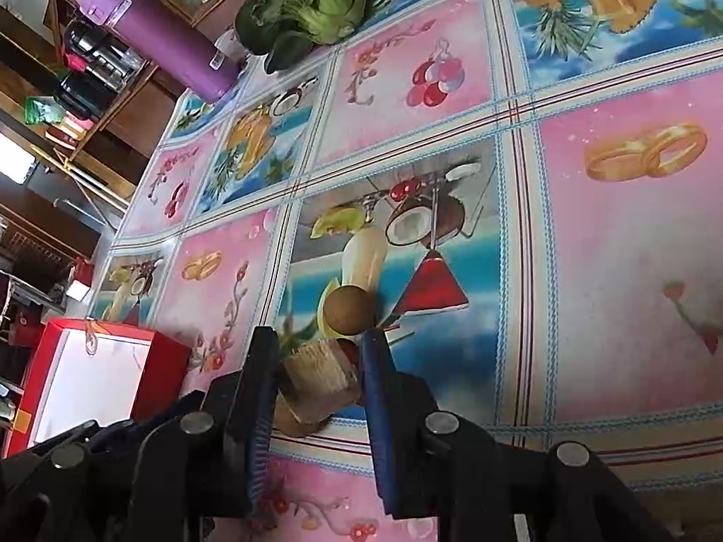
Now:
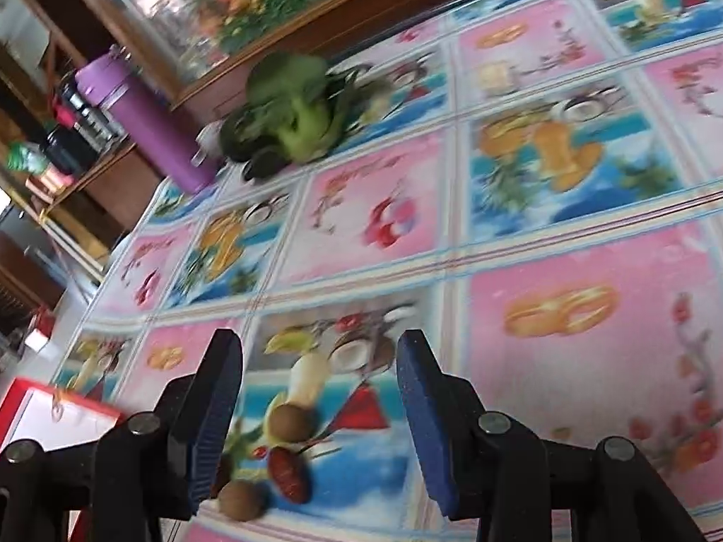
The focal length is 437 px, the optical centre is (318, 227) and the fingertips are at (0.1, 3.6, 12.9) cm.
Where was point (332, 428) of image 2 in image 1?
[399, 311]
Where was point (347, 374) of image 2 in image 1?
[409, 247]
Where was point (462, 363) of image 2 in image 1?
[545, 219]
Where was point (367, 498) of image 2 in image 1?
[450, 390]
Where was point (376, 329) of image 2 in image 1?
[437, 192]
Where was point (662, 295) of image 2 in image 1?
out of view
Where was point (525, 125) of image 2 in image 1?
out of view
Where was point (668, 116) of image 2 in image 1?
out of view
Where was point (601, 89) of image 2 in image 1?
out of view
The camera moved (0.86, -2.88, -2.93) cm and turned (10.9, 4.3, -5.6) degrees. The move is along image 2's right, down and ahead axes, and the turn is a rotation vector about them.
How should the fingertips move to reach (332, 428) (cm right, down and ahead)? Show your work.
In image 1: (399, 311)
Lens distortion: large, but it has little effect on this depth
Without the rotation = (399, 311) rotated by (-10.9, -4.3, 5.6) degrees = (356, 407)
Parallax in x = 356 - 332 = 24 px
Pixels from centre = 356 - 318 = 38 px
Depth = (focal length * move right - pixels from centre * move ahead) / parallax = (437 * 0.86 - 38 * (-2.93)) / 24 = (375.82 - (-111.34)) / 24 = 487.16 / 24 = 20.3 cm
Right of the camera: about 0.7 cm
Down from the camera: about 10.1 cm
Offset = (right, down, depth) - fingertips = (0.7, 10.1, 20.3) - (0.1, 3.6, 12.9) = (0.6, 6.5, 7.4) cm
Between the fingers? no
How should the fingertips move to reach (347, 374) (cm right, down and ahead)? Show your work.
In image 1: (409, 247)
Lens distortion: too large to triangulate
Estimated depth: about 21.9 cm
Right of the camera: about 1.5 cm
Down from the camera: about 7.7 cm
Offset = (right, down, depth) - fingertips = (1.5, 7.7, 21.9) - (0.1, 3.6, 12.9) = (1.4, 4.1, 9.0) cm
Between the fingers? no
